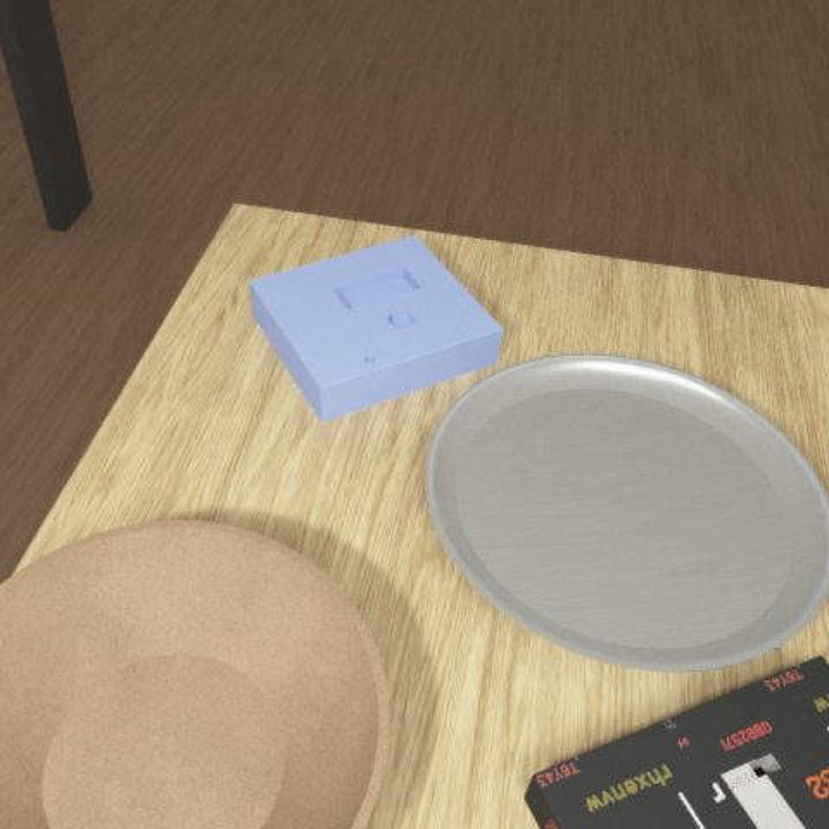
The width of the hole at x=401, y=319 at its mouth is 19 mm.
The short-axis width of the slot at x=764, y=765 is 7 mm.
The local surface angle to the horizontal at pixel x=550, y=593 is 0°.
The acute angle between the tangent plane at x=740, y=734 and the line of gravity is 90°.
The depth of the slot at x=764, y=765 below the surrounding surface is 14 mm.
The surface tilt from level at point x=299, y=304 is 0°.
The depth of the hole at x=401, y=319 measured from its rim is 7 mm.
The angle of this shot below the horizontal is 45°.
